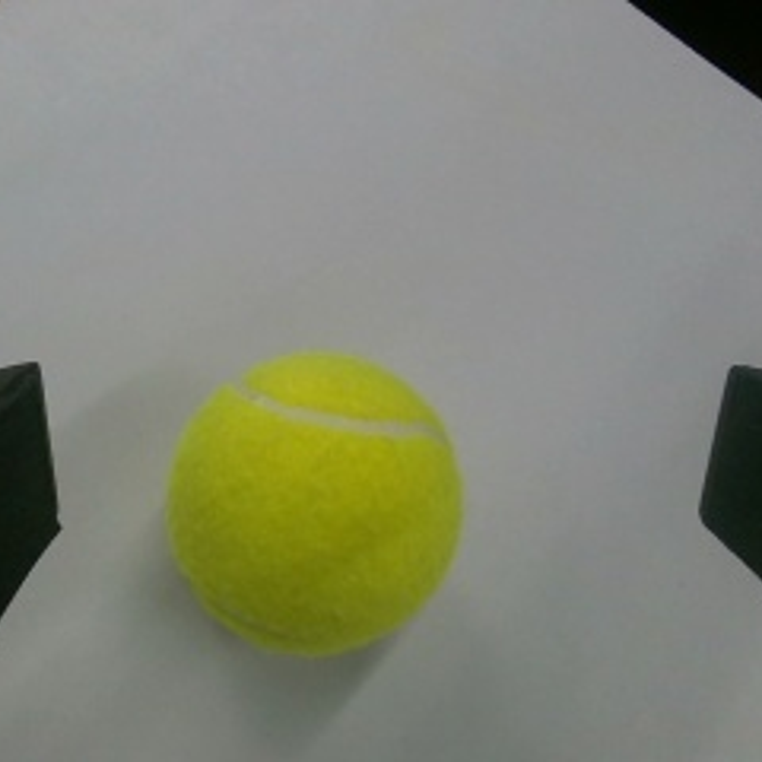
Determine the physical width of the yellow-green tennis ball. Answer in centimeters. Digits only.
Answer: 5.9
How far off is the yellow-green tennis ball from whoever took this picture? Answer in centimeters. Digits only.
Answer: 12.7
